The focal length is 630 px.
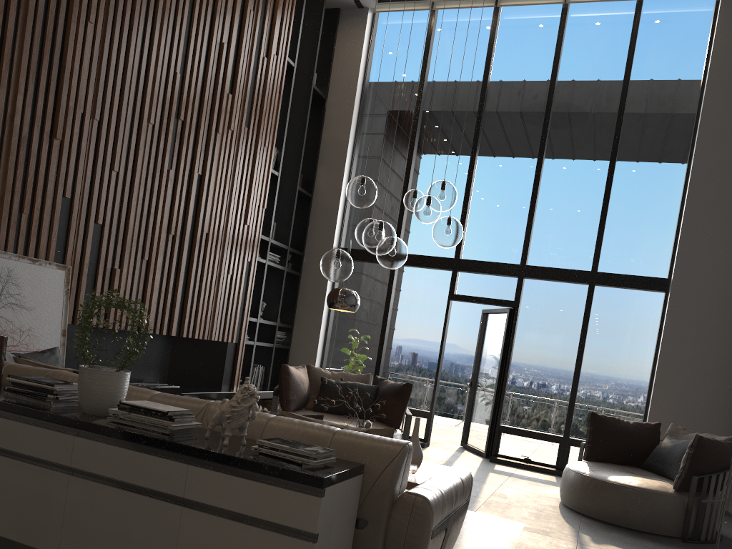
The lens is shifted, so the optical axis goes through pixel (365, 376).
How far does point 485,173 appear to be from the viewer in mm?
8190

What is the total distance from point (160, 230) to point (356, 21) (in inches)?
190

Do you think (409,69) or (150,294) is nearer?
(150,294)

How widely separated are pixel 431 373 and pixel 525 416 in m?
1.35

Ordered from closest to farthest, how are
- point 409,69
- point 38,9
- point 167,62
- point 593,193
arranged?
point 38,9 < point 167,62 < point 593,193 < point 409,69

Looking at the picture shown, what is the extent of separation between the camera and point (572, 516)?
5.46m

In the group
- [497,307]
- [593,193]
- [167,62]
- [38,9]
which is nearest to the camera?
[38,9]

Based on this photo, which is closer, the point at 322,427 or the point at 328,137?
the point at 322,427

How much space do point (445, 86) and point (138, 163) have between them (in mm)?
4751

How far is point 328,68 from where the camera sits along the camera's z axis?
28.4 ft

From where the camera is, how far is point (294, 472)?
224 centimetres

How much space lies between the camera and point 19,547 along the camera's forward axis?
8.98 feet

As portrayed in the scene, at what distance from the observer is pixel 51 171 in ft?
15.0

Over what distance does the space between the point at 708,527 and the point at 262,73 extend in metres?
6.31

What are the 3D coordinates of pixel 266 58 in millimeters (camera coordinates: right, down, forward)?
(-1097, -3517, 6934)

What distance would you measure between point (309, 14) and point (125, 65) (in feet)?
13.4

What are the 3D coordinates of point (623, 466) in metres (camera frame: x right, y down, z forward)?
(2.53, 0.88, 6.14)

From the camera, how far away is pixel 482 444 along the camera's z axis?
328 inches

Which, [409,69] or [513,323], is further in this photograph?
[409,69]

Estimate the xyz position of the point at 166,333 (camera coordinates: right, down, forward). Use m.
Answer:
(-1.94, -0.42, 6.09)

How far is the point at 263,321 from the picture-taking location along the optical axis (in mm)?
8050

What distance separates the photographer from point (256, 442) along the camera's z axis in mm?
2455

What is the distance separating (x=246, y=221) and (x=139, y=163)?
69.1 inches
